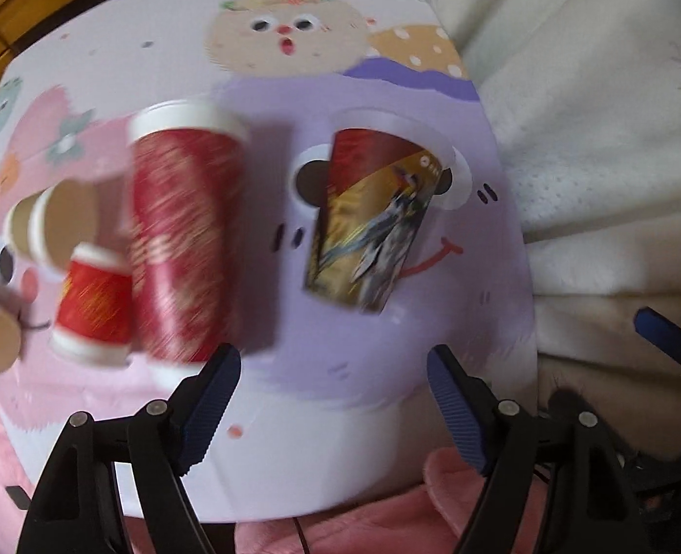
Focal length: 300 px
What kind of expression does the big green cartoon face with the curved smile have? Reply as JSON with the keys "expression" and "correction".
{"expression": "smiling", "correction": "The big cartoon face is purple, not green."}
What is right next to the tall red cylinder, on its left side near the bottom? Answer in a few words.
A small red and white cup
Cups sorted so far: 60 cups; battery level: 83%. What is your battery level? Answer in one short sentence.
My battery level is 83%.
Point <487, 180> farther than point <164, 305> by?
About 119 mm.
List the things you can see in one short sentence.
I can see several cups, a tall red cylinder, a table with cartoon faces, pale cloth and some pink fabric.
How far away from the viewer does point <345, 396> sit?
233 mm from the camera.
